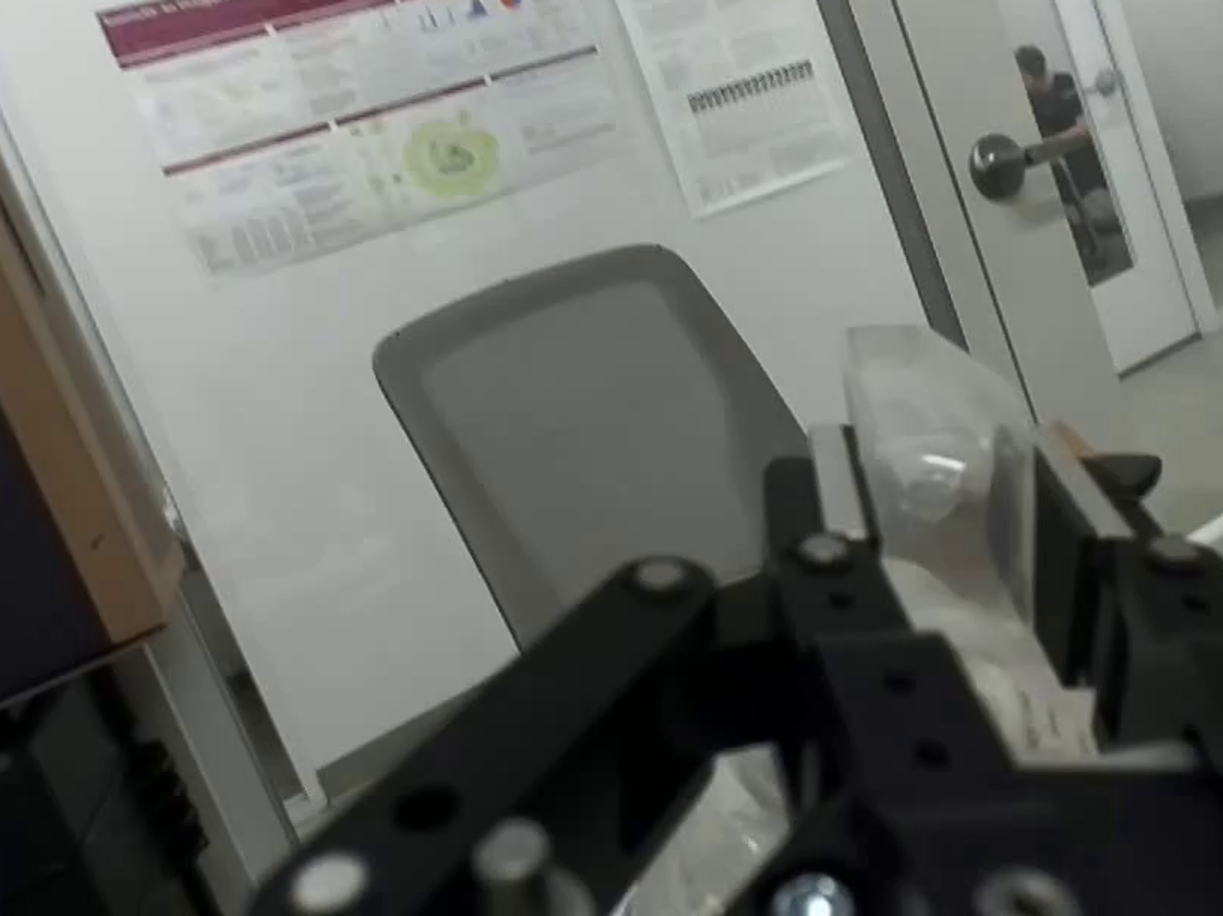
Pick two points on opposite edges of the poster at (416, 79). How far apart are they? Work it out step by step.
Real size ≈ 77.8 cm
Opposite edges: (153, 149), (590, 33)
Apparent size = √((590 - 153)² + (149 - 33)²) = 452 px
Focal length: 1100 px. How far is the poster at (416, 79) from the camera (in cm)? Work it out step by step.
Distance from the camera = focal length · real size / apparent size = 1100 · 77.8 / 452 = 189.3 cm
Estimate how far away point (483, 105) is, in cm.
200.5
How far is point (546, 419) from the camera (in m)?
1.10
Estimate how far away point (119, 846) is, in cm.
82.5
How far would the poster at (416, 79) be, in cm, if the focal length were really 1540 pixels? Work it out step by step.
Distance from the camera = focal length · real size / apparent size = 1540 · 77.8 / 452 = 265.1 cm
